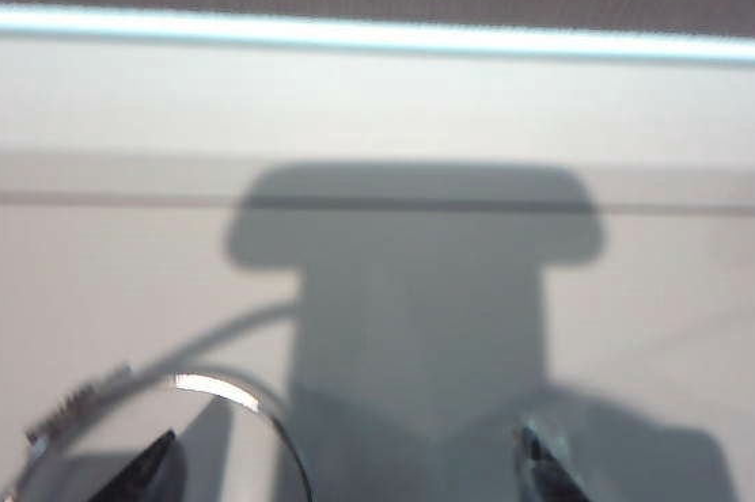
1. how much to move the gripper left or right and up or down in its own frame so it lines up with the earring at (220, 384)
The gripper should go 3.4 centimetres to the left and 2.5 centimetres down.
